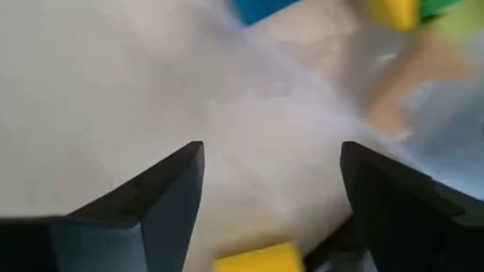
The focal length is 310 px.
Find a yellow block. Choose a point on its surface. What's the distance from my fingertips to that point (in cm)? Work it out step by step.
Where the fingertips would meet: at (277, 156), depth ≈ 10.9 cm
Yellow block: at (278, 258), depth ≈ 22.1 cm
Forward = object depth − fingertip depth = 22.1 − 10.9 = 11.2 cm
Right of the fingertips ≈ 1.2 cm
Down from the fingertips ≈ 9.4 cm
Total distance = √(forward² + right² + down²) = √(11.2² + 1.2² + 9.4²) = 14.7 cm
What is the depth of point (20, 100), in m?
0.197
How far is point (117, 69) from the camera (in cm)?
19.8
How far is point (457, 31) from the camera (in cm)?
18.4
